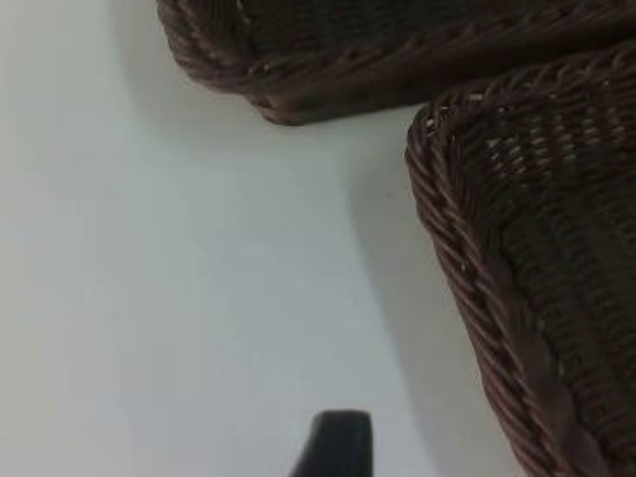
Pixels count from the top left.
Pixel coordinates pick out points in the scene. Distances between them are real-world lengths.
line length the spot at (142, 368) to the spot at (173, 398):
1.9 cm
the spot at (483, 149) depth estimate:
43.9 cm
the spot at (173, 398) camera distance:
43.3 cm
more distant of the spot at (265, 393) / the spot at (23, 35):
the spot at (23, 35)
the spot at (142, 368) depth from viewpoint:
43.9 cm
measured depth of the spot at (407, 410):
42.6 cm
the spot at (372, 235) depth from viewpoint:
46.6 cm
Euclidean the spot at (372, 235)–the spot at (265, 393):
8.5 cm
